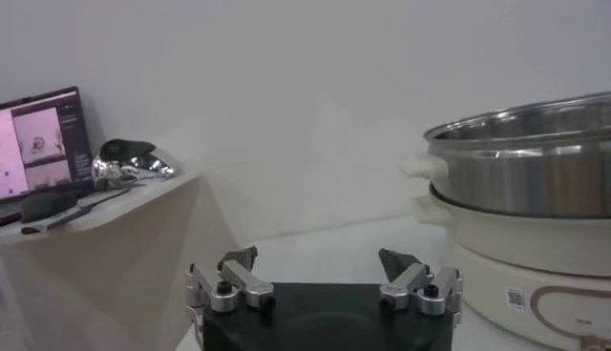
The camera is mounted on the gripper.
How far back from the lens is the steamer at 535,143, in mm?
Its depth is about 260 mm.
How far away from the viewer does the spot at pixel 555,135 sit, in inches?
Somewhere near 9.8 in.
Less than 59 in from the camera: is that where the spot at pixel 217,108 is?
Yes.
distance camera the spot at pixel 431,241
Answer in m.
The camera is 0.583 m from the spot at pixel 431,241.
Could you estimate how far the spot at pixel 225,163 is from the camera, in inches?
I'd estimate 30.1 in.
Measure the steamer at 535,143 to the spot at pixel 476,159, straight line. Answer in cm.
My estimate is 5.2 cm.
